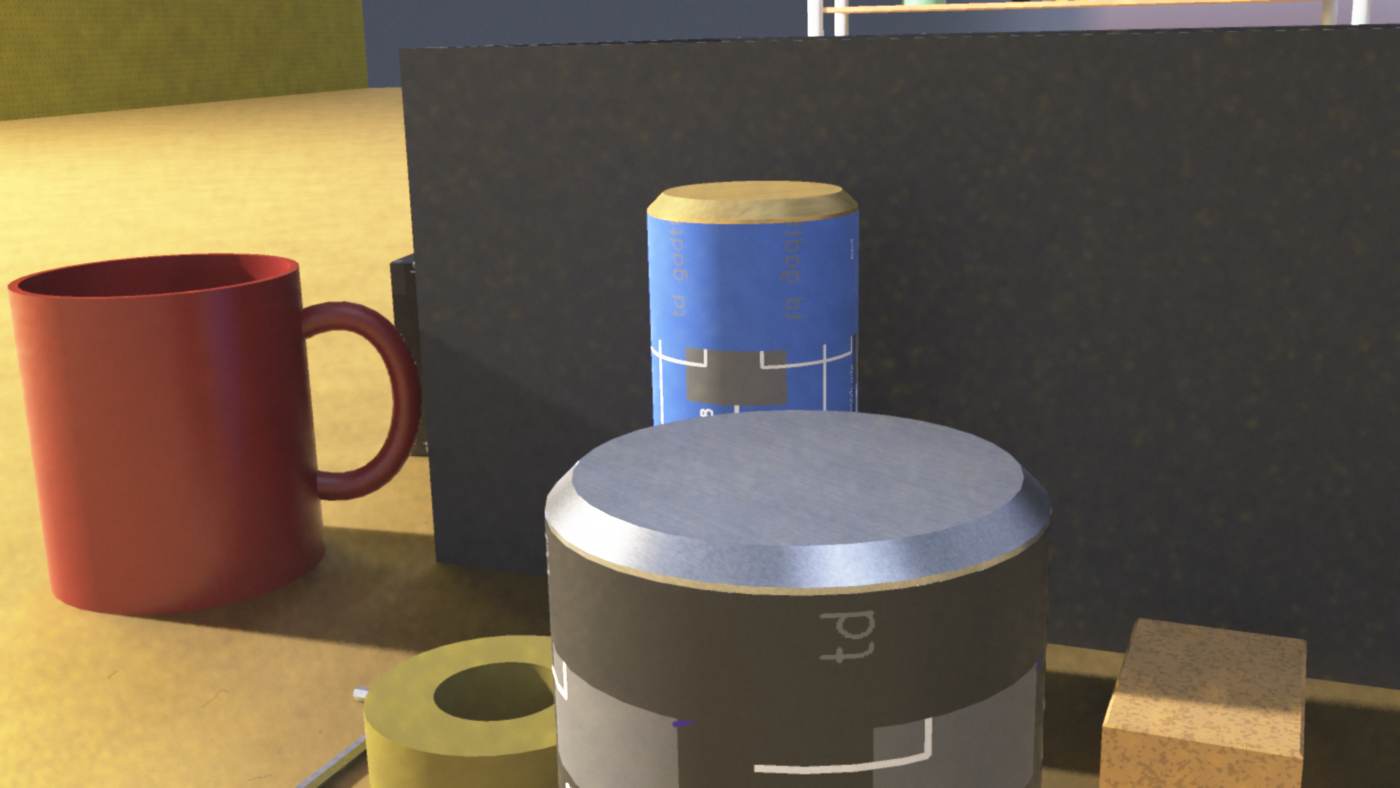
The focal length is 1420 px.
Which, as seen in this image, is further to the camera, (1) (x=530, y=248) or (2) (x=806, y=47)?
(1) (x=530, y=248)

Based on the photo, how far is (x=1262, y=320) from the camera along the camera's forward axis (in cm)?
36.6

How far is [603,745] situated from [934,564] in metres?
0.053

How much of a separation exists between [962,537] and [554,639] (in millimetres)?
62

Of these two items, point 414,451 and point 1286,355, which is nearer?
point 1286,355

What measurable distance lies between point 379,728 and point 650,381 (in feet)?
0.487

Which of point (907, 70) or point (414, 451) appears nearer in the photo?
point (907, 70)

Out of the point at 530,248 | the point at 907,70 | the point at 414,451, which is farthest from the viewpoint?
the point at 414,451

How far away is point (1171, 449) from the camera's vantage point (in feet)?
1.256

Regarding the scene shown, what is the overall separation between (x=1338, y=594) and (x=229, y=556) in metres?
0.326

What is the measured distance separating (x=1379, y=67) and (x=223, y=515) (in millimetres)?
350

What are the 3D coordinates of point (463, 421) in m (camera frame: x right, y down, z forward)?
(-0.078, 0.009, 0.466)

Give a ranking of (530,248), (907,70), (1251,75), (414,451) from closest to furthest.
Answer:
1. (1251,75)
2. (907,70)
3. (530,248)
4. (414,451)

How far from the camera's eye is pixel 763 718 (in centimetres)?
18.0

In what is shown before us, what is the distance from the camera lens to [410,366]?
1.581ft

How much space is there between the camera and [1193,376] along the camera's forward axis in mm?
376

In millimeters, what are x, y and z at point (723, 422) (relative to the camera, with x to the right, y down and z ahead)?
(4, 5, 235)

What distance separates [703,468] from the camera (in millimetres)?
210

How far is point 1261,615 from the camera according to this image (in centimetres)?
38.4

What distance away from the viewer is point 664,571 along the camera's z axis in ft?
0.592

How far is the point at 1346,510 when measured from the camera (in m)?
0.370

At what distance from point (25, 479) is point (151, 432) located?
0.194m

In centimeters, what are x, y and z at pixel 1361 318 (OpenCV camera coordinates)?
(16.7, -1.9, 35.7)
